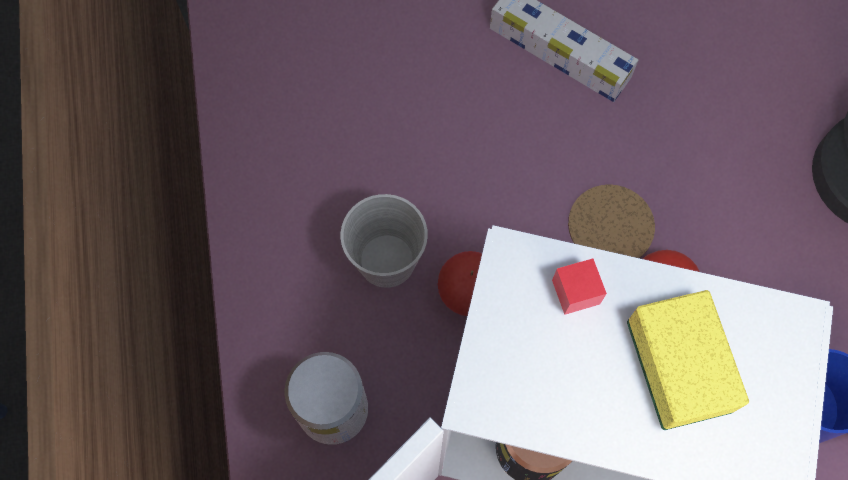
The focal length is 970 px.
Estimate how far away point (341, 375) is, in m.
0.92
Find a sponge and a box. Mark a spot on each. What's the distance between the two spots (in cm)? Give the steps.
Sponge: at (686, 360), depth ≈ 68.7 cm
Box: at (564, 45), depth ≈ 112.0 cm
Offset across the image ≈ 31.1 cm
Depth offset = 112.0 − 68.7 = 43.3 cm
Distance = √(offset across the image² + depth offset²) = √(31.1² + 43.3²) = 53.3 cm
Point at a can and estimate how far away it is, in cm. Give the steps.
Location: (327, 397)
Opposite edges: (296, 419), (359, 376)
Apparent size = √((359 − 296)² + (419 − 376)²) = 76 px
True size ≈ 7.1 cm
Depth = focal length × true size ÷ apparent size = 970 × 7.1 ÷ 76 = 90.6 cm
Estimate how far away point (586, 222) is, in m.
1.09
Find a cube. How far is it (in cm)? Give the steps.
Location: (579, 286)
Opposite edges: (571, 264), (586, 308)
Apparent size = √((586 − 571)² + (308 − 264)²) = 46 px
True size ≈ 3.4 cm
Depth = focal length × true size ÷ apparent size = 970 × 3.4 ÷ 46 = 71.7 cm
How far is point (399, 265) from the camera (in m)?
1.07
